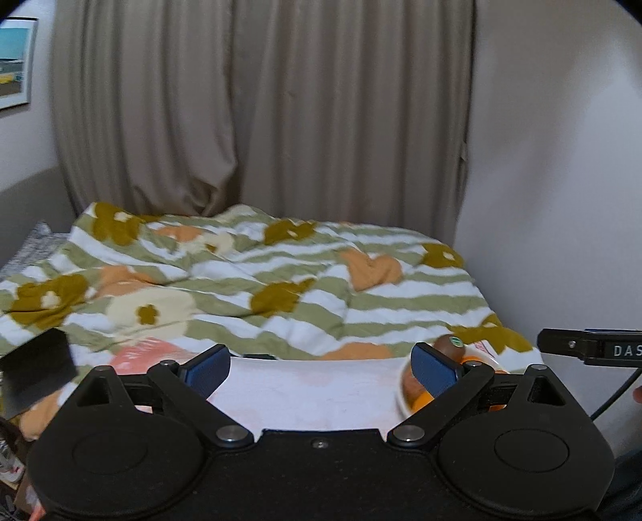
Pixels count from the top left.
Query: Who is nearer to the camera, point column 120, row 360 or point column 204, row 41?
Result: point column 120, row 360
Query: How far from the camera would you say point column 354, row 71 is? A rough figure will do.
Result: 1069 mm
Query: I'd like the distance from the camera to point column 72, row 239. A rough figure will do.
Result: 859 mm
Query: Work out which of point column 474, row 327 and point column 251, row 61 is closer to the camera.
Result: point column 474, row 327
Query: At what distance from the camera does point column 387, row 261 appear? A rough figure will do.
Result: 1039 mm
